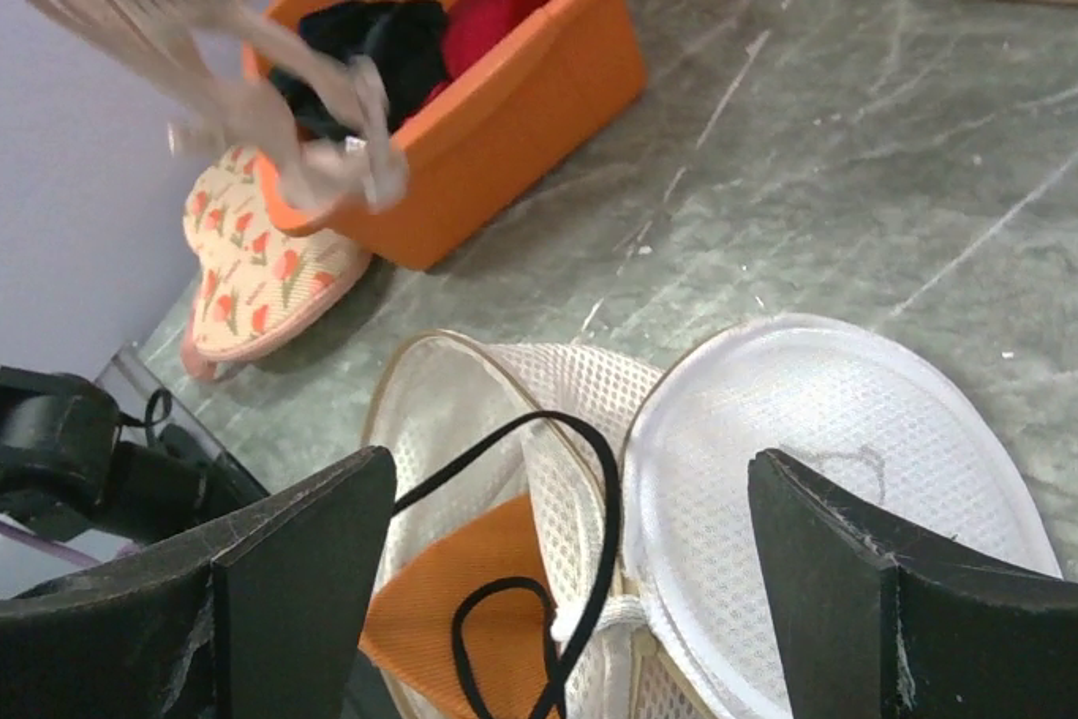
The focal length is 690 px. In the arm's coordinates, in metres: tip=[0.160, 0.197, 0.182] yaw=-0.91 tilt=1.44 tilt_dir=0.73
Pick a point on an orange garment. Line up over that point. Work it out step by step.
Orange garment: pixel (462, 593)
Going straight down, the gripper lands at: (713, 561)
Error right in the picture ≈ -0.108 m
Error up in the picture ≈ 0.005 m, ignoring height (the point only appears below the landing spot because of the viewpoint)
Picture right, in the arm's axes = (cos(yaw), sin(yaw)) = (cos(-0.91), sin(-0.91)) = (0.614, -0.790)
Picture up, in the arm's axes = (-sin(yaw), cos(yaw)) = (0.790, 0.614)
Move = error right * picture right + error up * picture up = -0.108 * (0.614, -0.790) + 0.005 * (0.790, 0.614) = (-0.062, 0.088) m
Target = tip + move = (0.160, 0.197) + (-0.062, 0.088) = (0.098, 0.285) m
Distance to move = sqrt((-0.062)^2 + 0.088^2) = 0.108 m
Lined up before the move (within 0.02 m)? 0.108 >= 0.02, so no
